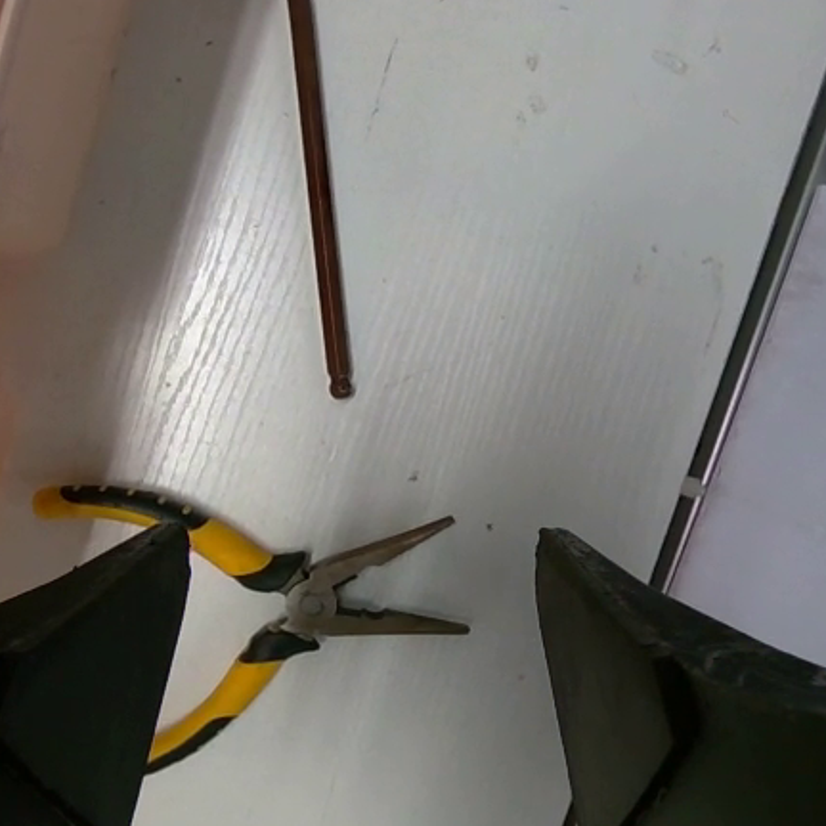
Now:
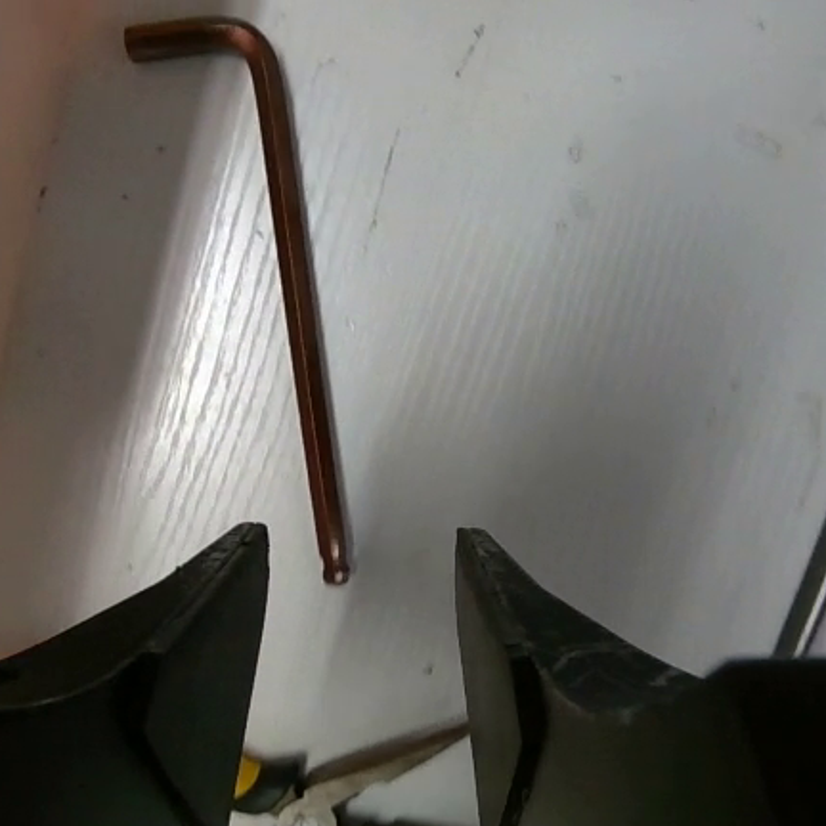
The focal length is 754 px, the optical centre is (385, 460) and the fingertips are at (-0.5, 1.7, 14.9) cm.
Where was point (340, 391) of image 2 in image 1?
[346, 243]
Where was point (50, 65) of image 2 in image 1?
out of view
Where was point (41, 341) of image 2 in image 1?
[103, 191]
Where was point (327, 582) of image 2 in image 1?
[333, 396]
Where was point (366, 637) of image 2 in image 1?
[364, 445]
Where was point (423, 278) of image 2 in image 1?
[414, 153]
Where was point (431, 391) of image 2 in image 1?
[419, 243]
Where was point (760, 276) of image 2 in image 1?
[673, 165]
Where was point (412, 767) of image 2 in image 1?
[400, 553]
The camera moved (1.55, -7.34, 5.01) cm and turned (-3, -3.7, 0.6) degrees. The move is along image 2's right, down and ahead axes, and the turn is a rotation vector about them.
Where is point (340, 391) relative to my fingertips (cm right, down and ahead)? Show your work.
Match in image 1: (346, 243)
Lens distortion: small
With the camera's turn undone = (346, 243) rotated by (3, 3.7, -0.6) degrees = (392, 200)
Disparity in y = 200 - 391 = -191 px
Pixels from centre = 200 - 460 = -260 px
Depth = (focal length * move down - pixels from centre * move ahead) / disparity = (754 * (-7.34) - (-260) * 5.01) / (-191) = (-5534.36 - (-1302.6)) / (-191) = -4231.76 / (-191) = 22.2 cm
Right of the camera = (x - centre x) * depth / focal length = (340 - 385) * 22.2 / 754 = -1.3 cm
Down from the camera = (y - centre y) * depth / focal length = (391 - 460) * 22.2 / 754 = -2.0 cm
From the fingertips = (right, down, depth) - fingertips = (-1.3, -2.0, 22.2) - (-0.5, 1.7, 14.9) = (-0.8, -3.7, 7.3) cm
Between the fingers? no
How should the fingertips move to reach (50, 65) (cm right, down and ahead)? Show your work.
Match in image 1: out of view, so can't triangulate
Depth ~ 18.7 cm
Right of the camera = (x - centre x) * depth / focal length = (50 - 385) * 18.7 / 754 = -8.3 cm
Down from the camera = (y - centre y) * depth / focal length = (65 - 460) * 18.7 / 754 = -9.8 cm
From the fingertips = (right, down, depth) - fingertips = (-8.3, -9.8, 18.7) - (-0.5, 1.7, 14.9) = (-7.8, -11.5, 3.8) cm
Between the fingers? no
